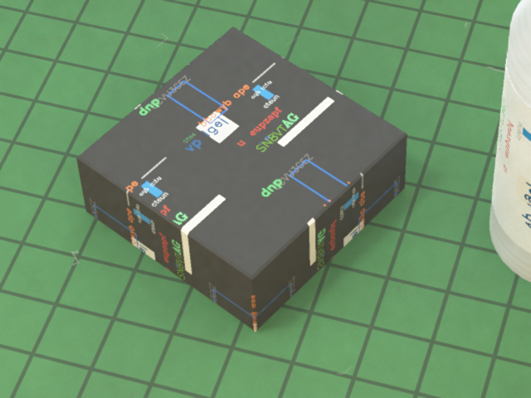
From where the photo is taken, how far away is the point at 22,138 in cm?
62.2

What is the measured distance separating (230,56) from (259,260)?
87mm

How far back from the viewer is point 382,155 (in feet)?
1.881

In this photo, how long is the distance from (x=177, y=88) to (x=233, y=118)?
0.078ft

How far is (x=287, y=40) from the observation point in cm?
64.7

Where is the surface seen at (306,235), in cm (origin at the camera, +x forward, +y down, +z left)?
(55.9, 1.2, -1.3)

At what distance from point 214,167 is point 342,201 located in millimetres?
43

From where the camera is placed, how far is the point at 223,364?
56.1 cm

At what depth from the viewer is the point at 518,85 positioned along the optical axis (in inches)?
20.42

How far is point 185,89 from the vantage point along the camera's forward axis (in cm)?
59.3

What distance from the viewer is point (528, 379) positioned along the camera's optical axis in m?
0.553

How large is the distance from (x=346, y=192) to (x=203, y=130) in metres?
0.053

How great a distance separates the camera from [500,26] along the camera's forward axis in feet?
2.125

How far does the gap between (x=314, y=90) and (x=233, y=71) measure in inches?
1.13

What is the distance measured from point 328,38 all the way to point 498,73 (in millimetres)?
63

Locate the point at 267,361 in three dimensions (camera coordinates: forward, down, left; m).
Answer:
(0.561, 0.051, -0.001)

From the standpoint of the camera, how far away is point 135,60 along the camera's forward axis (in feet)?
2.110

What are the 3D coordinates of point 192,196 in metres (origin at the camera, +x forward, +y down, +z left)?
(0.565, -0.001, 0.023)
